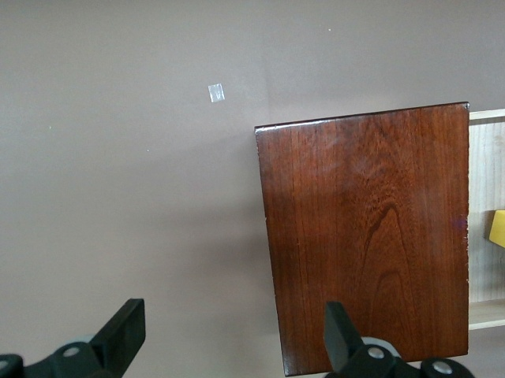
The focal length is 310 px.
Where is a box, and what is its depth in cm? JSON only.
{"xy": [370, 237], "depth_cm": 38.6}
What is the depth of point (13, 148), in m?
0.566
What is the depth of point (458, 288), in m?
0.400
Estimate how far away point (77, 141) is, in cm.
56.5
